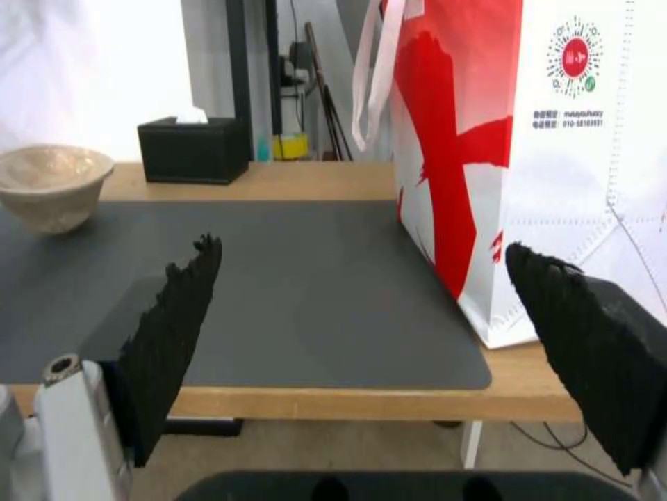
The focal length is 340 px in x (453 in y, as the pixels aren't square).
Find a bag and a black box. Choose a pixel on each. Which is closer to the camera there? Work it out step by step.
Bag: pixel (529, 103), depth ~ 26.8 cm
Black box: pixel (207, 154), depth ~ 71.6 cm
Compare the depths: 26.8 < 71.6
Answer: bag
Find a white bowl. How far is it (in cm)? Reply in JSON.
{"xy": [38, 192], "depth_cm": 44.4}
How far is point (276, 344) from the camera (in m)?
0.340
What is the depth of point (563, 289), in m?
0.094
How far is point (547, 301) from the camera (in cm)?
10.0
